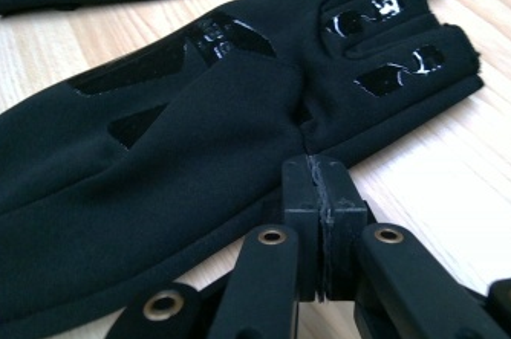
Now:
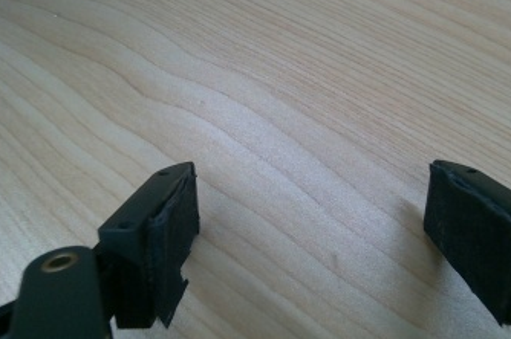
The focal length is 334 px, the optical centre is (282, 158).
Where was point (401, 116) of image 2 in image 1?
out of view
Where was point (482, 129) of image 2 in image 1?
out of view
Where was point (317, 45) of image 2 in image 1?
out of view
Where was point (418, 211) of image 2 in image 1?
out of view
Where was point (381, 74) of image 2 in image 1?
out of view
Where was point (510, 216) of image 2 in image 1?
on the gripper
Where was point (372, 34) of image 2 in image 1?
out of view
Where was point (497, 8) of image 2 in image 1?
out of view
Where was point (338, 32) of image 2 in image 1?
out of view
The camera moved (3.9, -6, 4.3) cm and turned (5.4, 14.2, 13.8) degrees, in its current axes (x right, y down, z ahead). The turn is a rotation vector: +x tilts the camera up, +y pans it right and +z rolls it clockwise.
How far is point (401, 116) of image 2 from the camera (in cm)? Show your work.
Match in image 1: out of view, so can't triangulate
Depth by eye ≈ 12.6 cm
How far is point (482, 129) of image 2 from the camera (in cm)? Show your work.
Match in image 1: out of view, so can't triangulate
Depth by eye ≈ 12.3 cm
